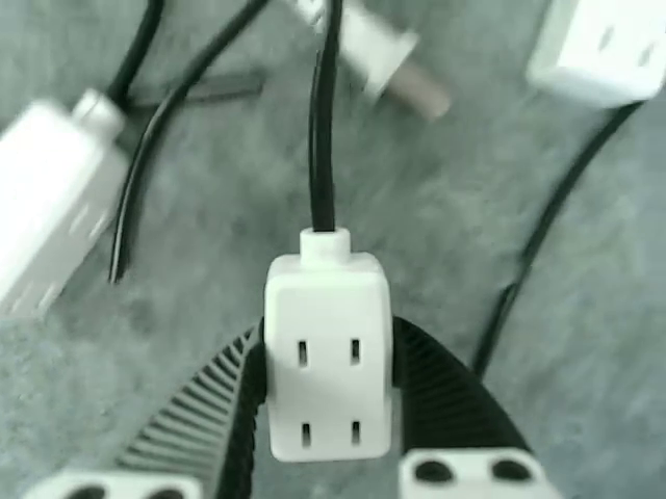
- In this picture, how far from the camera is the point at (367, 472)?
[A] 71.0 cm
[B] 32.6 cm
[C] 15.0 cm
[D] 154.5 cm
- C
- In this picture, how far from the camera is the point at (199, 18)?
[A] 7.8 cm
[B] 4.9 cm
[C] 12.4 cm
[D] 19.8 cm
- C
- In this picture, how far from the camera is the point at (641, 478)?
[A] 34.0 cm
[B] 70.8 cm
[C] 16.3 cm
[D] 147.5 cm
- C
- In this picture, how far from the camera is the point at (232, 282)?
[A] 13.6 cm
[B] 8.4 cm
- A
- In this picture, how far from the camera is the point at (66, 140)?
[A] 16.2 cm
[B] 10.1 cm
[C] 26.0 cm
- B
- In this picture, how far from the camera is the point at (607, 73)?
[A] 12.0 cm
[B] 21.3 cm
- A
